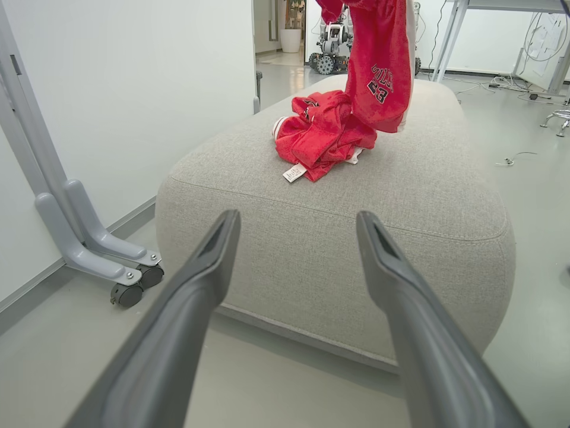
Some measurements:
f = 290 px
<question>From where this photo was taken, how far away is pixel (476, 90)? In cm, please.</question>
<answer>257.9 cm</answer>
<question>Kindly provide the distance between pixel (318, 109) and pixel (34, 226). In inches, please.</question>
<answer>24.5 in</answer>
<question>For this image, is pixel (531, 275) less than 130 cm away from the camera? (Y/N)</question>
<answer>Y</answer>
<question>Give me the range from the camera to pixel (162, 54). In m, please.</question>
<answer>0.816 m</answer>
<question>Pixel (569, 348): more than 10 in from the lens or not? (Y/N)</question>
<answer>Y</answer>
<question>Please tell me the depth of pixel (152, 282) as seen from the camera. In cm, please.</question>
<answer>68.4 cm</answer>
